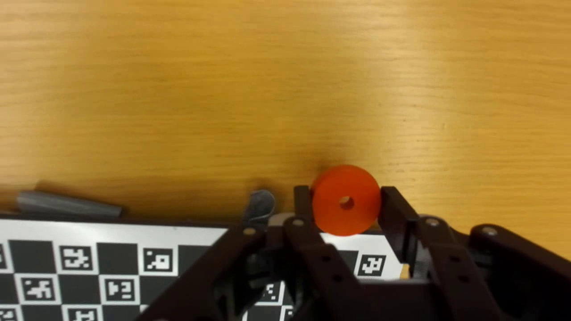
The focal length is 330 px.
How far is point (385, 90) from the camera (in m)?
0.184
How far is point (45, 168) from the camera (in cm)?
17.2
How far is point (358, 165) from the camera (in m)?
0.195
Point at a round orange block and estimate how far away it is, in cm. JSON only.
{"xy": [346, 189], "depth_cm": 16.1}
